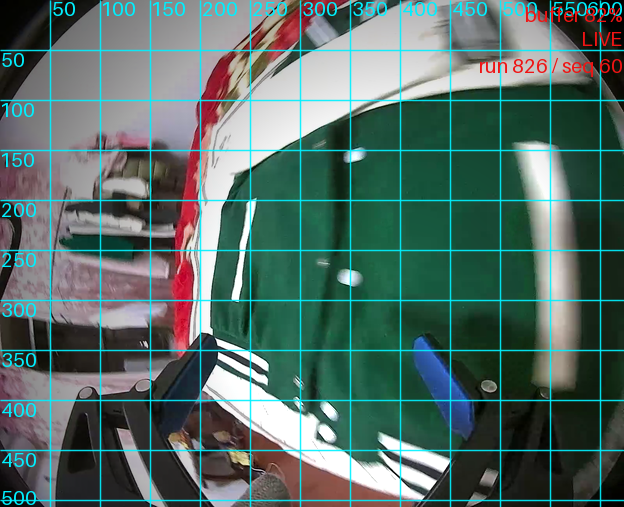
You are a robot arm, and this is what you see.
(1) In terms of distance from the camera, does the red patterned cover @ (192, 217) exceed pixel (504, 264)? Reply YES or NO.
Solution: YES
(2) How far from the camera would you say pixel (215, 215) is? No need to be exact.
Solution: The distance between the lens and pixel (215, 215) is 446 mm.
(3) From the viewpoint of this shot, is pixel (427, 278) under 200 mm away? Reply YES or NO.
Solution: YES
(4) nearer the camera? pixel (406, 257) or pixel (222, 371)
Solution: In this photo, of pixel (406, 257) and pixel (222, 371), the one closer to the camera is pixel (406, 257).
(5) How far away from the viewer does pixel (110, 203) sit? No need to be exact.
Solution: Pixel (110, 203) lies at roughly 1129 mm from the camera.
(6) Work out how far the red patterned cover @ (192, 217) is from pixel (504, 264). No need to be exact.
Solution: The distance separating the red patterned cover @ (192, 217) and pixel (504, 264) is roughly 706 mm.
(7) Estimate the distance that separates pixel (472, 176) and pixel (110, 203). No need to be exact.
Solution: The distance separating pixel (472, 176) and pixel (110, 203) is roughly 1797 mm.
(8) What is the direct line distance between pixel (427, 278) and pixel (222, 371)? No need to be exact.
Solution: Pixel (427, 278) and pixel (222, 371) are 388 mm apart.
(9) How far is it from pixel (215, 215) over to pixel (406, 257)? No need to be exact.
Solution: The direct distance between pixel (215, 215) and pixel (406, 257) works out to 402 mm.
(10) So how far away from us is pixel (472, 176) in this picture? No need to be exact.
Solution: The scene depth at pixel (472, 176) is 119 mm.
